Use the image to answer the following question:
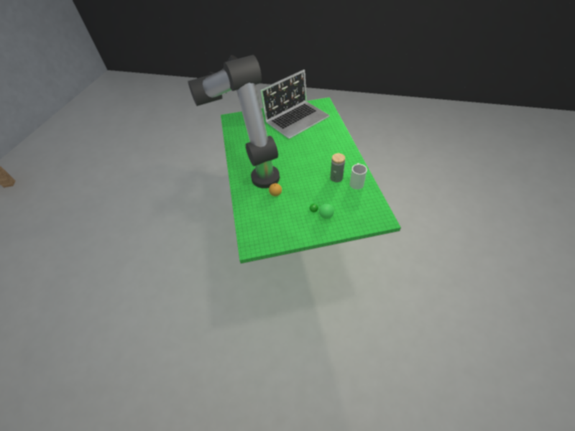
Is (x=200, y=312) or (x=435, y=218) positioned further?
(x=435, y=218)

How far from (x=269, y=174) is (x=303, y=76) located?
734 millimetres

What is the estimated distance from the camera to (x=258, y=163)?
1408 millimetres

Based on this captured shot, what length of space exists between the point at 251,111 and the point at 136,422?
1686 mm

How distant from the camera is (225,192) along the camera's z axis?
8.703ft

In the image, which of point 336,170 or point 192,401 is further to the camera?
point 192,401

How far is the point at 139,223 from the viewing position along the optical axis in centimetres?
249.1

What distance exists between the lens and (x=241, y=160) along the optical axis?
1666mm

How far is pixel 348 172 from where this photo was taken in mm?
1574

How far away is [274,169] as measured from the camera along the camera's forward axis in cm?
156.1

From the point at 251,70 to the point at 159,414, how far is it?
1766mm

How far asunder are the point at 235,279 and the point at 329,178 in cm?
102.4

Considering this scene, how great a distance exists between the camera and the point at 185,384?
1748mm

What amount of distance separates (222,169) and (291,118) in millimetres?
1162

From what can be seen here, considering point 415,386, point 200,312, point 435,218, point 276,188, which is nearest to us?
point 276,188

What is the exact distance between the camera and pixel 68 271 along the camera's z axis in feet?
7.349

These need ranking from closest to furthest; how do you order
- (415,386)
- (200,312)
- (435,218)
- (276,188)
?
(276,188)
(415,386)
(200,312)
(435,218)

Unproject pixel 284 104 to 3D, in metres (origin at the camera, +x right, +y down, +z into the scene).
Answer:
(-0.015, -0.663, 1.871)

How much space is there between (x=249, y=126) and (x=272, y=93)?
0.541 m

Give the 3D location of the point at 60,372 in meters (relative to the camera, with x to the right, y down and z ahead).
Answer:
(-1.315, 0.911, 1.819)

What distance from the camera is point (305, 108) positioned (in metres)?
1.917

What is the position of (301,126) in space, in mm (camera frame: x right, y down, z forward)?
(81, -517, 1810)
